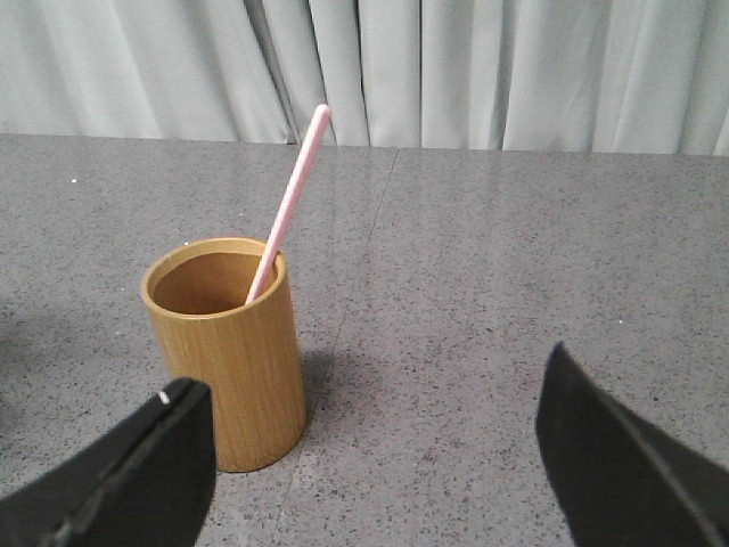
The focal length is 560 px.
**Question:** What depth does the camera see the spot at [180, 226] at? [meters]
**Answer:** Around 0.628 m.

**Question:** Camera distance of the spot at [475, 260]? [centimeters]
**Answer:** Depth: 54.7 cm.

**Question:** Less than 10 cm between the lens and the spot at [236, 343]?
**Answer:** no

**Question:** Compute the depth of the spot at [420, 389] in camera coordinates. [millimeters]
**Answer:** It's about 416 mm away.

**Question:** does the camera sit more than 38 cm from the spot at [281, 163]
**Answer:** yes

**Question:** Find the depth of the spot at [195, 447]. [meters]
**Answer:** I'd estimate 0.105 m.

